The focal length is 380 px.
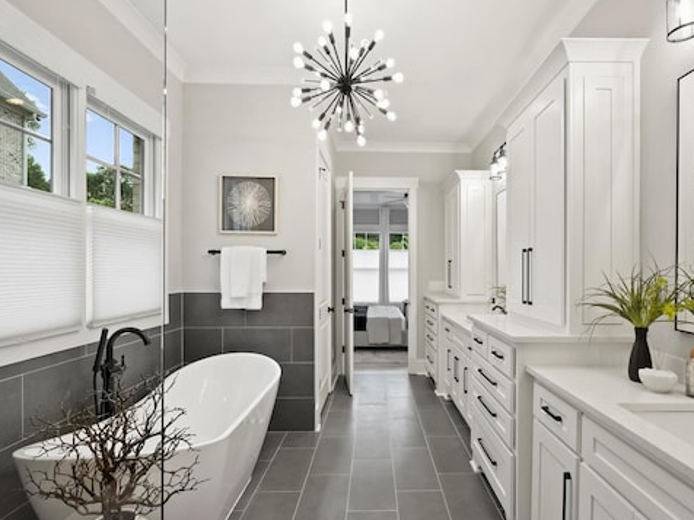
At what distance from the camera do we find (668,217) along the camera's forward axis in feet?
5.12

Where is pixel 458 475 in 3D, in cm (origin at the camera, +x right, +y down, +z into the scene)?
(73, 141, 239)

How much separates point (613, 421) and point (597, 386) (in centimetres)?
39

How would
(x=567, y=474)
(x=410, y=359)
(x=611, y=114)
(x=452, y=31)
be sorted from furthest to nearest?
(x=410, y=359)
(x=452, y=31)
(x=611, y=114)
(x=567, y=474)

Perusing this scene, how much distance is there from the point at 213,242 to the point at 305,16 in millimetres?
1777

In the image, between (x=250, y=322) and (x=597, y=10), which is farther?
(x=250, y=322)

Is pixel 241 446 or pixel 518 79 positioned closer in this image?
pixel 241 446

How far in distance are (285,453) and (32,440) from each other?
2.21 m

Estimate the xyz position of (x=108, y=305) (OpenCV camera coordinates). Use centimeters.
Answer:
(-65, 13, 113)

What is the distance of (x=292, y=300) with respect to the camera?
10.5 feet

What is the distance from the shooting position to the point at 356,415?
3473mm

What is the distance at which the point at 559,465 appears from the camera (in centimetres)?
140

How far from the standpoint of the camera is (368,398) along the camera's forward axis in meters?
3.95

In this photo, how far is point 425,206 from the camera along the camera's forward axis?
4.95m

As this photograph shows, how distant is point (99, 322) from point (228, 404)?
1934 millimetres

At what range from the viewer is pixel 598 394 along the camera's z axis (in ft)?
4.29

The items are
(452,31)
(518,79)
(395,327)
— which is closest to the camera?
(452,31)

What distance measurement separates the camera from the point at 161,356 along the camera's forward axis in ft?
4.96

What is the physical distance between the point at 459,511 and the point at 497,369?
83cm

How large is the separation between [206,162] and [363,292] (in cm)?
525

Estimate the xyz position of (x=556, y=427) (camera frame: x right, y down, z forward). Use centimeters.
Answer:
(84, 67, 143)

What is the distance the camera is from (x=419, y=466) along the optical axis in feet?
8.29

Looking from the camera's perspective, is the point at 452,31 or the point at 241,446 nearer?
the point at 241,446
